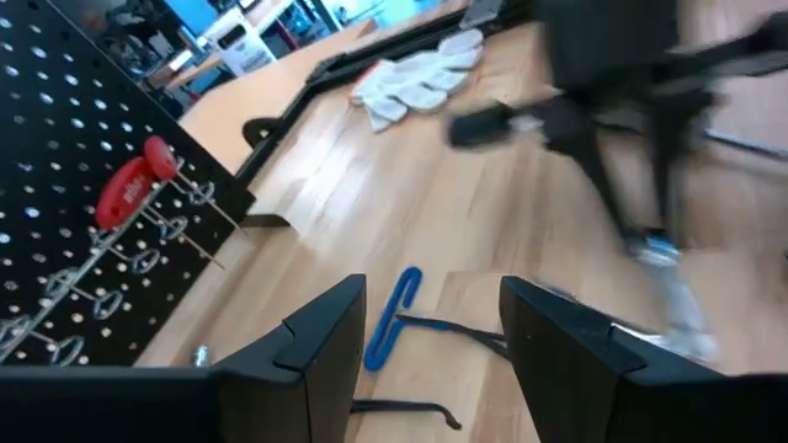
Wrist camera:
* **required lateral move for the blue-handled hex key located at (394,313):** left
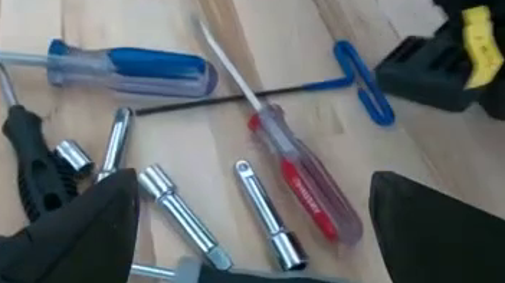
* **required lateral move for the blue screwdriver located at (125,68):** left
